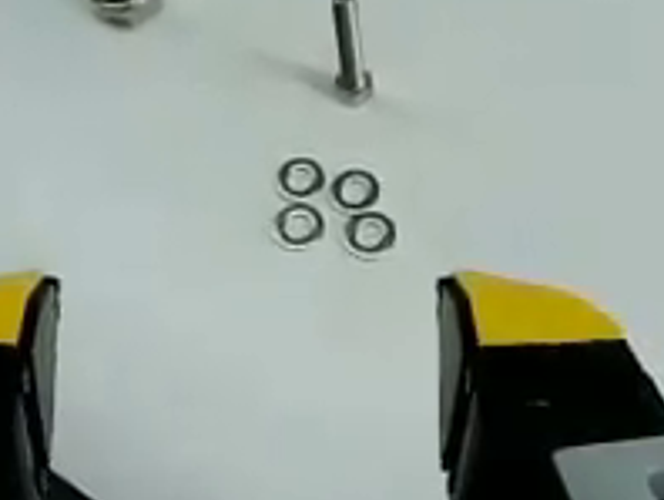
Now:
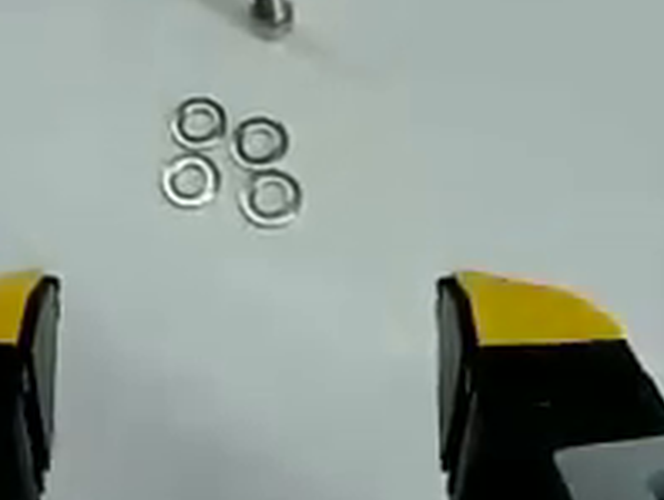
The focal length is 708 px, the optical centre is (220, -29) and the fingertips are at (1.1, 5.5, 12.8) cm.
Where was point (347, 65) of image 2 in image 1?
[427, 123]
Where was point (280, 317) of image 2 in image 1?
[385, 332]
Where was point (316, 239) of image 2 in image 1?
[413, 267]
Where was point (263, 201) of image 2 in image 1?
[363, 239]
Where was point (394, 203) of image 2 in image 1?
[475, 230]
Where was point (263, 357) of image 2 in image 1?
[372, 367]
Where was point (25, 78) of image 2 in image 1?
[137, 154]
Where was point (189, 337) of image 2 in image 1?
[305, 356]
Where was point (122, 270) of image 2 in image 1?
[237, 303]
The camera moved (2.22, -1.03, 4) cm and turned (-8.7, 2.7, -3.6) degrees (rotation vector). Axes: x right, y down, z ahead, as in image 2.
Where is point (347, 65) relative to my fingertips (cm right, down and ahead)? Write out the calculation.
Same point in image 1: (427, 123)
Lens distortion: too large to triangulate
Depth ≈ 24.5 cm
Right of the camera = (x − centre x) × depth / focal length = (347 − 220) × 24.5 / 708 = 4.4 cm
Down from the camera = (y − centre y) × depth / focal length = (65 − (-29)) × 24.5 / 708 = 3.3 cm
From the fingertips = (right, down, depth) − fingertips = (4.4, 3.3, 24.5) − (1.1, 5.5, 12.8) = (3.3, -2.2, 11.7) cm
Would closing now pinch that exact spot? no
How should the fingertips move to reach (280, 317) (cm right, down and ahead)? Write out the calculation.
Same point in image 1: (385, 332)
Lens distortion: too large to triangulate
Depth ≈ 19.6 cm
Right of the camera ≈ 1.8 cm
Down from the camera ≈ 10.5 cm
From the fingertips = (right, down, depth) − fingertips = (1.8, 10.5, 19.6) − (1.1, 5.5, 12.8) = (0.7, 5.0, 6.8) cm
Would closing now pinch that exact spot? no
